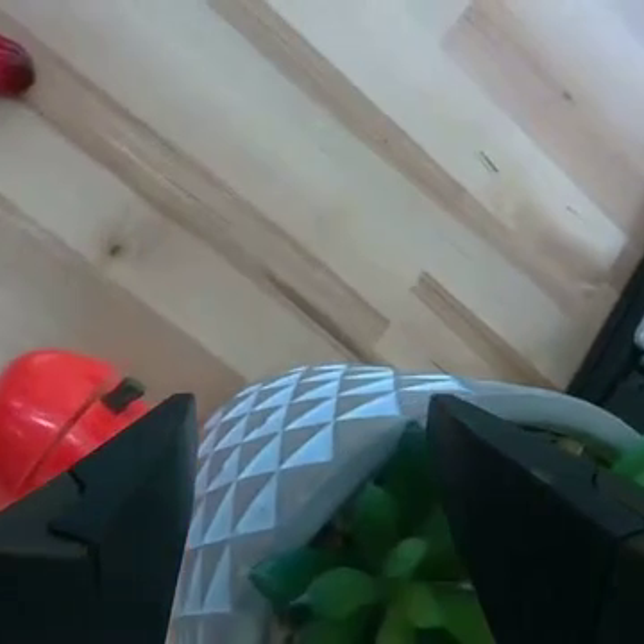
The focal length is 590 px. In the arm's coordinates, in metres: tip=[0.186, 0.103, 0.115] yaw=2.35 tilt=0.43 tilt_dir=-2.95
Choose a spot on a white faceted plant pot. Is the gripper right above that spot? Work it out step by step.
White faceted plant pot: pixel (294, 448)
Going straight down, the gripper lands at: (219, 365)
Offset right in the image ~ 0.000 m
Offset up in the image ~ -0.010 m
Image right, in the arm's axes = (cos(yaw), sin(yaw)) = (cos(2.35), sin(2.35)) = (-0.703, 0.711)
Image up, in the arm's axes = (-sin(yaw), cos(yaw)) = (-0.711, -0.703)
Move = offset right * image right + offset up * image up = 0.000 * (-0.703, 0.711) + (-0.010) * (-0.711, -0.703) = (0.007, 0.007) m
Goal = tip + move = (0.186, 0.103) + (0.007, 0.007) = (0.193, 0.110) m
Length of the move = sqrt(0.007**2 + 0.007**2) = 0.010 m
Lined up (within 0.02 m)? 0.010 < 0.02, so yes
